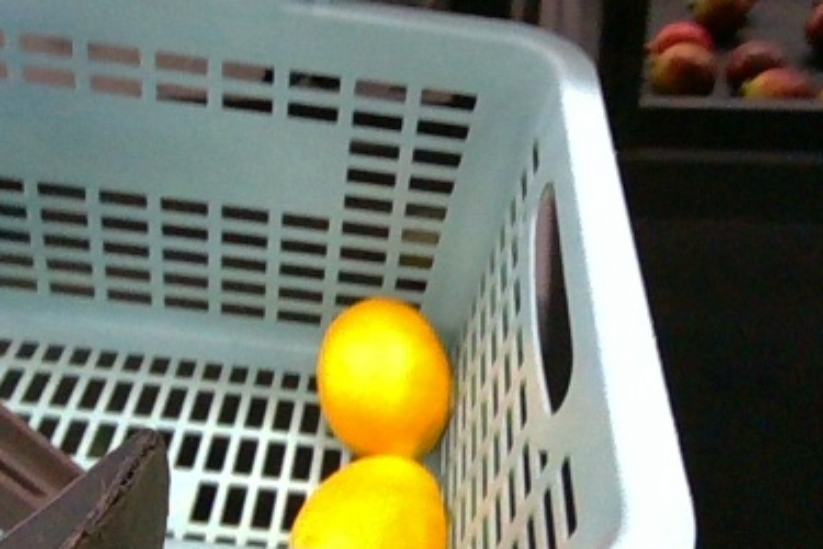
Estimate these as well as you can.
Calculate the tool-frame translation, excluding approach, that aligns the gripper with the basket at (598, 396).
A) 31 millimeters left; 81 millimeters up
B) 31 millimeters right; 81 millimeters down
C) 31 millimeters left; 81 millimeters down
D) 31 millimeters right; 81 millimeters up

B)

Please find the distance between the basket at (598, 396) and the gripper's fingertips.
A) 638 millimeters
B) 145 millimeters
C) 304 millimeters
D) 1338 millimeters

B)

